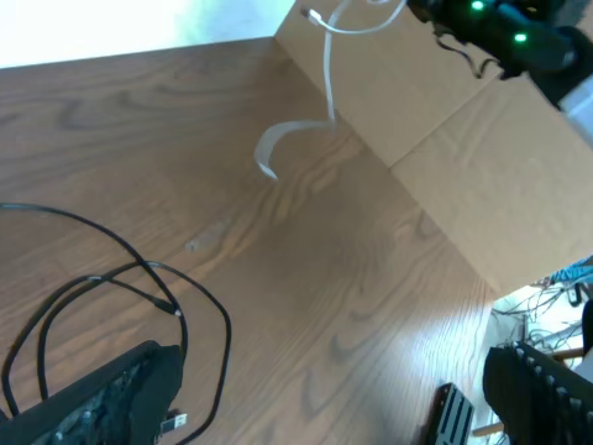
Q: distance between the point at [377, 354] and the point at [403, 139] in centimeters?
About 48.8 cm
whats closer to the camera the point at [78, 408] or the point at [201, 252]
The point at [78, 408]
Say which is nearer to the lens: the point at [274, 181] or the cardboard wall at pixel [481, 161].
The point at [274, 181]
